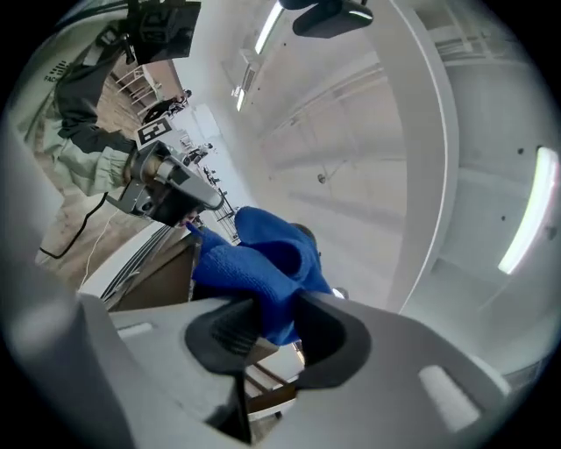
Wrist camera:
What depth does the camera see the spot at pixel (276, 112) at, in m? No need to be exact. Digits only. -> 3.24
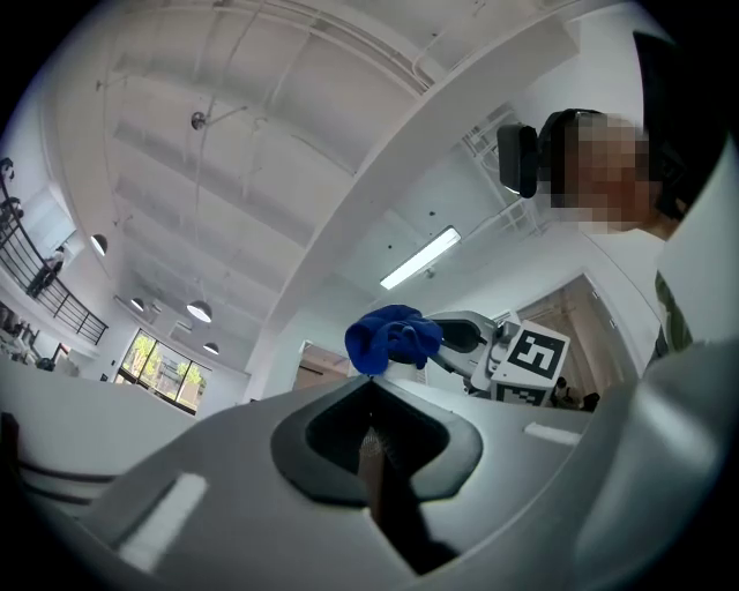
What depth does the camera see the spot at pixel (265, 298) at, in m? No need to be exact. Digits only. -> 3.72
